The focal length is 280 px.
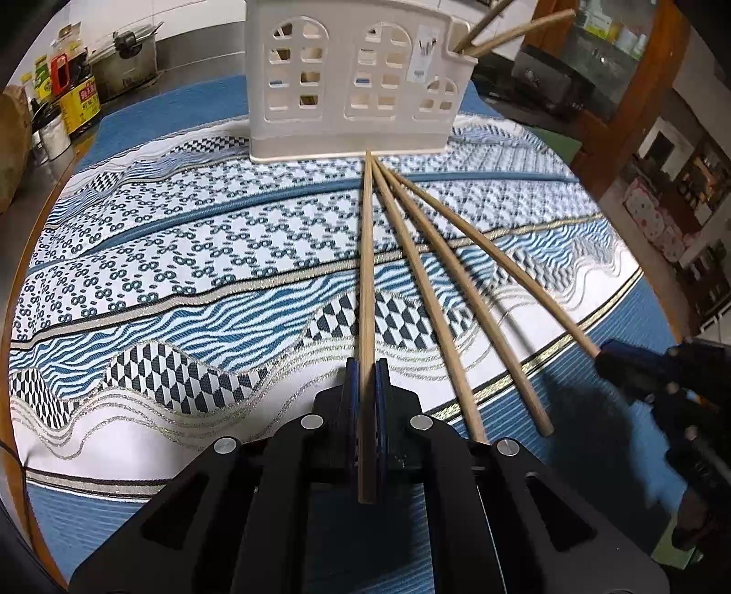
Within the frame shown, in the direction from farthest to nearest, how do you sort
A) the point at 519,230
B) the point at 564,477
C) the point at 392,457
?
the point at 519,230, the point at 564,477, the point at 392,457

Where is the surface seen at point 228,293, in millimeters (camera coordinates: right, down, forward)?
(-77, -1, 142)

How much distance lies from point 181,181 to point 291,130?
0.100 metres

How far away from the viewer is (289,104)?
0.551 feet

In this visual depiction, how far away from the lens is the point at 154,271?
0.136m

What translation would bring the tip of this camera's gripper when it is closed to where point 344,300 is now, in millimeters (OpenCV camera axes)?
(-13, -32, 22)

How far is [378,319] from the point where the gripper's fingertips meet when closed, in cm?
3.1

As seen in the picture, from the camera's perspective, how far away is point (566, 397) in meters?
0.144

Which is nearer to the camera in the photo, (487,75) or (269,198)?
(269,198)

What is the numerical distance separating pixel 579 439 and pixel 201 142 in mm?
404

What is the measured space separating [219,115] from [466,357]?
1.165ft

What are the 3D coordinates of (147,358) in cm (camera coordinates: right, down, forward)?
(-11.8, 3.4, 11.3)

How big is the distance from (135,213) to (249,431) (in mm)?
182

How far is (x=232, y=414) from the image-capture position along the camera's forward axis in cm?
11.2

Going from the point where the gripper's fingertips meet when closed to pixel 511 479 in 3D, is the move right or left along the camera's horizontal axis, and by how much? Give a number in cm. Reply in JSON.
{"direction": "right", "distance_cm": 3.6}

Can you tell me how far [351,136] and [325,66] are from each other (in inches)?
2.70

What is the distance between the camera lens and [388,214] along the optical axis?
19.4cm

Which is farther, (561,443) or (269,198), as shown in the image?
(269,198)

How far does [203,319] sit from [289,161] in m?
0.146

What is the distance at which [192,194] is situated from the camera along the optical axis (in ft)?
0.567

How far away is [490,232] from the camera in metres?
0.205

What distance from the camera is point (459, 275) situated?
0.560 feet

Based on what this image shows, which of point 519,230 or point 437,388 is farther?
point 519,230

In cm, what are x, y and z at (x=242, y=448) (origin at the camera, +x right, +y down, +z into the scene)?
(-3.7, 4.5, 6.8)

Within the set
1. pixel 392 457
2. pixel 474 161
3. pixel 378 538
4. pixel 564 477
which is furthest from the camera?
pixel 474 161

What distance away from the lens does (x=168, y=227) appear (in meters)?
0.154

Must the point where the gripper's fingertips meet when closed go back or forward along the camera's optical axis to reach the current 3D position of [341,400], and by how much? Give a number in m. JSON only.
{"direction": "back", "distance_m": 0.037}
